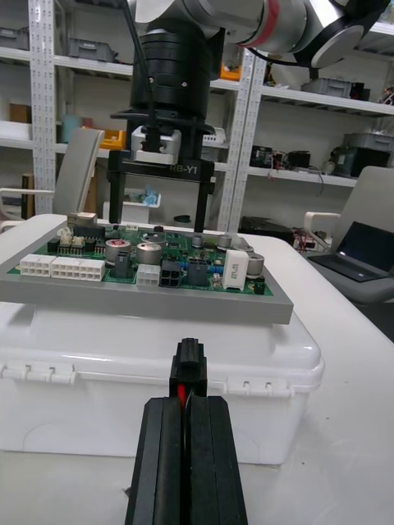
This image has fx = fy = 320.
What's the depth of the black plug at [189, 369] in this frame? The black plug at [189, 369] sits about 0.12 metres away.
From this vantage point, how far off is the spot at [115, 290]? Depth: 0.20 metres.
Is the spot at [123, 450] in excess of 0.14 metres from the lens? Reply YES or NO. YES.
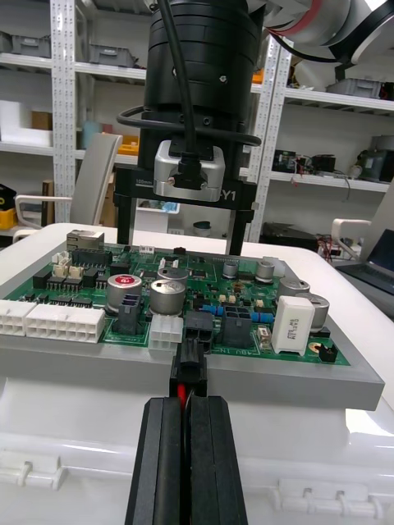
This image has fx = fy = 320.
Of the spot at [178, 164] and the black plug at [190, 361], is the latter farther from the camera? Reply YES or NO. NO.
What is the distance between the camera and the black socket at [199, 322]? Looks like 0.15 metres.
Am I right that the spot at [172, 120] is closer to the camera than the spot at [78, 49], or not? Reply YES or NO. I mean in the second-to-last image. YES.
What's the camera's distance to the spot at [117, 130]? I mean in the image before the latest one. Roughly 2.95 metres.
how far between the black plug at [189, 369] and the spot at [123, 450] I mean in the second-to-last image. Close to 0.18 metres.
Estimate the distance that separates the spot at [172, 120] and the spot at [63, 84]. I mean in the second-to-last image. Looks like 2.88 metres.
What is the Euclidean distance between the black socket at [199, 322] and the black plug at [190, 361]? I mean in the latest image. I get 0.03 metres.
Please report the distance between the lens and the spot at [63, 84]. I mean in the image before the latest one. That's 2.63 metres.
